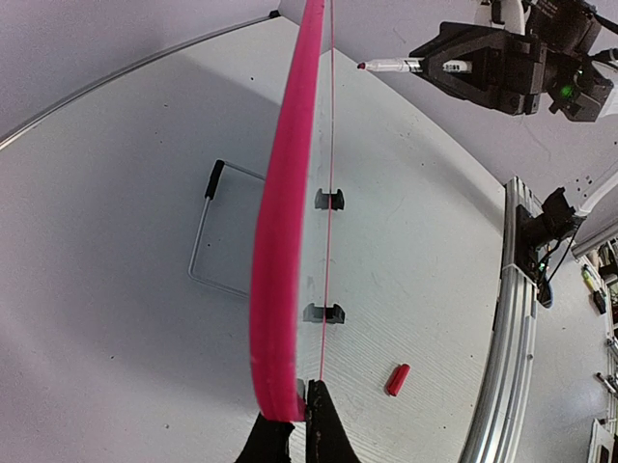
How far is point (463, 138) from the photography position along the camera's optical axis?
714 mm

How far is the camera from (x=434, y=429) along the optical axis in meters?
0.330

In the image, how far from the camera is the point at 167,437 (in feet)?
0.768

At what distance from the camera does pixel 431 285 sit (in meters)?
0.443

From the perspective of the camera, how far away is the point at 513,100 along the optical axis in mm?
211

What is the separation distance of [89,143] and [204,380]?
31.1cm

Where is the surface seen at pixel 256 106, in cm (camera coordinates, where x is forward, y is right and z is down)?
(48.9, -7.0, -18.7)

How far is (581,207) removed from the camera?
447mm

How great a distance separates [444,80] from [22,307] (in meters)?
0.415

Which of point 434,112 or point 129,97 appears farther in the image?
point 434,112

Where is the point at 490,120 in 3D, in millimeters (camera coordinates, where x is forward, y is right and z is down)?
(659, 446, -249)

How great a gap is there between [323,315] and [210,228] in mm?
159

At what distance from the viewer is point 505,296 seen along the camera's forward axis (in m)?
0.498

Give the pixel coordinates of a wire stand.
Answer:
(200, 231)

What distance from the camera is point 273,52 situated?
23.60 inches

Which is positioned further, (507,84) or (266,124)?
(266,124)

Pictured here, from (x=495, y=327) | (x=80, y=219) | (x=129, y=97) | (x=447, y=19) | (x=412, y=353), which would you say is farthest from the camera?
(x=447, y=19)

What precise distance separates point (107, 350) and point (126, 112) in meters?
0.309
